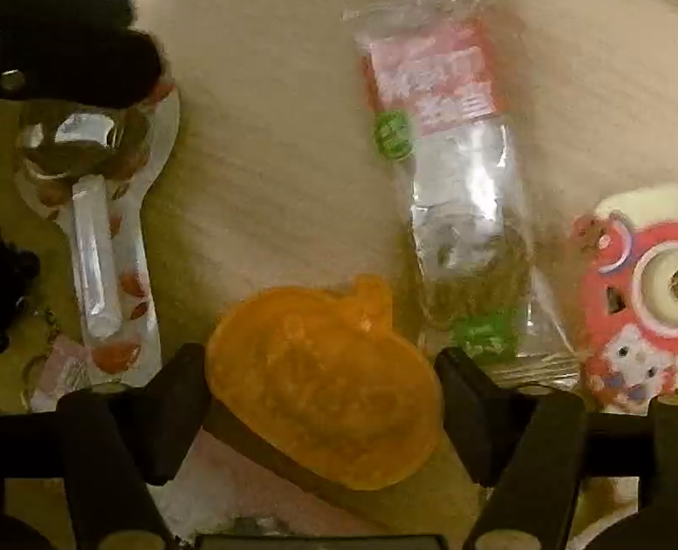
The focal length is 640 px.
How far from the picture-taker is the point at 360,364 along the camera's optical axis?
12.7 centimetres

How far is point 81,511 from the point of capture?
63 millimetres

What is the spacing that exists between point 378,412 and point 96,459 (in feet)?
0.213

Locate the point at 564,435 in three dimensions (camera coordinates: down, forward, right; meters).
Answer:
(0.023, 0.083, 0.031)

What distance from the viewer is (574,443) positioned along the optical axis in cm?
8.1

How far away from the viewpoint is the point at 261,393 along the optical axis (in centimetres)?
12.7

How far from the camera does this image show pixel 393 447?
126mm

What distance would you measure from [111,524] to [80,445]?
0.019 metres

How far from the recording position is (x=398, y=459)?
0.126 metres

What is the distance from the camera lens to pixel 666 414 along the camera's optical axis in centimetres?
8.3

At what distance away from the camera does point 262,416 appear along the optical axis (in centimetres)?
12.7

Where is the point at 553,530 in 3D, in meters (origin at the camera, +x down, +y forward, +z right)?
(0.028, 0.062, 0.023)

